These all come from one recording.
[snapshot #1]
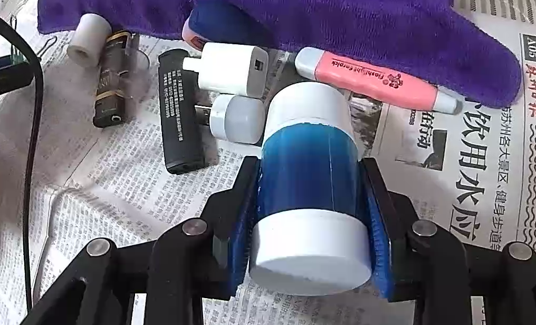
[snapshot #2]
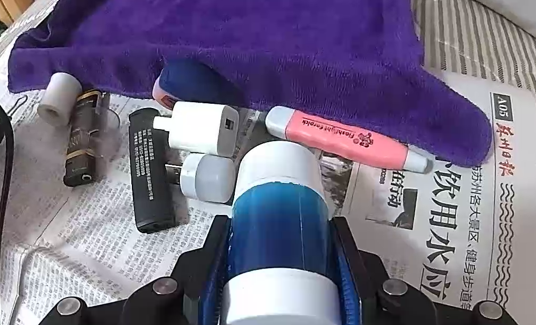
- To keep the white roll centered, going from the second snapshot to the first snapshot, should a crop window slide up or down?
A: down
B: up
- B: up
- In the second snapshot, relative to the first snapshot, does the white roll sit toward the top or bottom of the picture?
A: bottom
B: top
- A: bottom
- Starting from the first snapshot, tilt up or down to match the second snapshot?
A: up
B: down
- A: up
